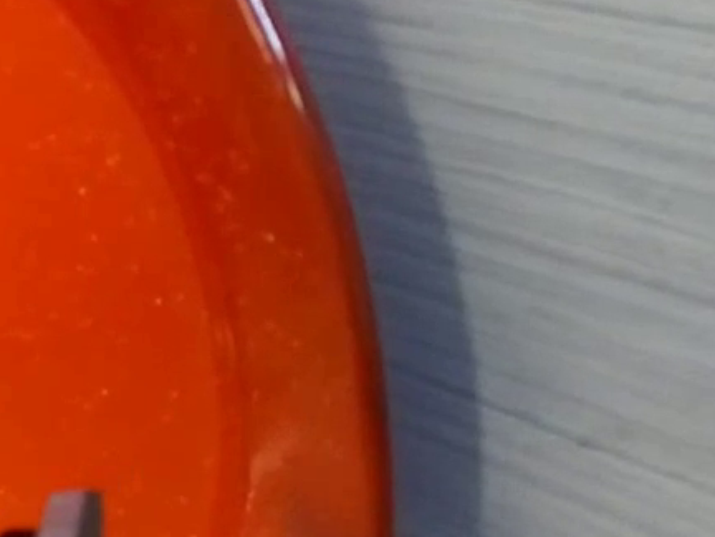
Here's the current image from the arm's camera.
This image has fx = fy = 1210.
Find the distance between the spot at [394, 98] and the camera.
17.8 centimetres from the camera.

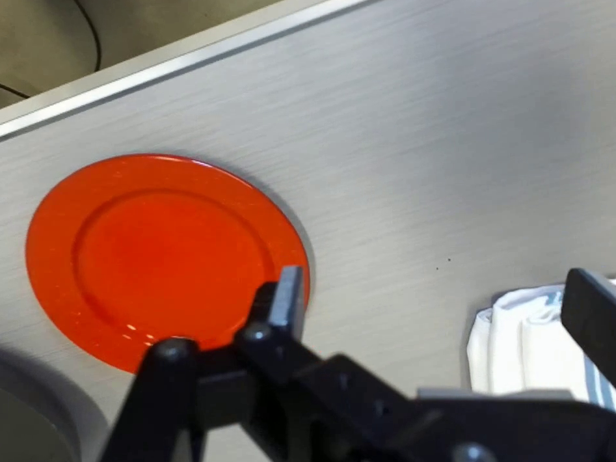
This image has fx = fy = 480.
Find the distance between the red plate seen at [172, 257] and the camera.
46.5 centimetres from the camera.

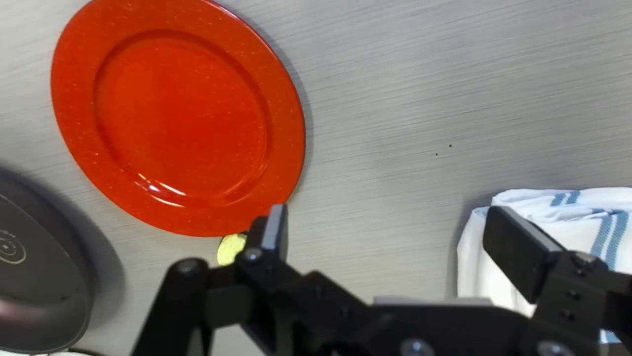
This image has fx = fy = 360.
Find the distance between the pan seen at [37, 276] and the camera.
52.3 centimetres from the camera.

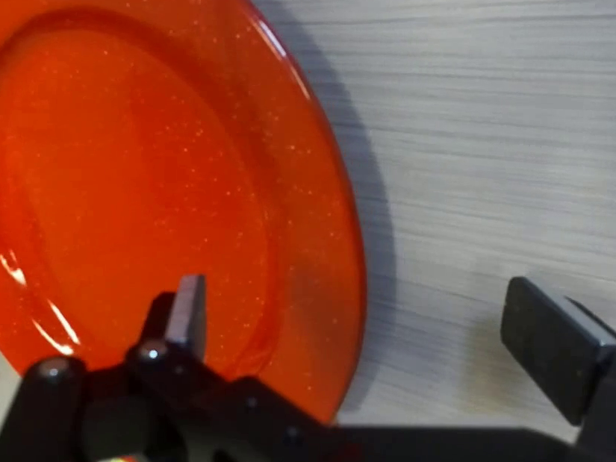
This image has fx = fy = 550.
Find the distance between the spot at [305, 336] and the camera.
20.6 centimetres from the camera.

